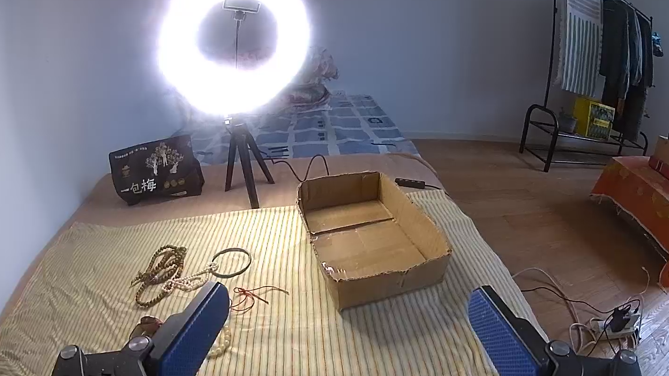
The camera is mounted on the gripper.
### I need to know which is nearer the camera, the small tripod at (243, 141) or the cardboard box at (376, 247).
cardboard box

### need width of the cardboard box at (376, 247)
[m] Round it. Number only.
0.18

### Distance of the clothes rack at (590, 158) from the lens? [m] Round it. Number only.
1.78

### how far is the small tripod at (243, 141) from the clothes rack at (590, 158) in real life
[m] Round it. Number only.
2.61

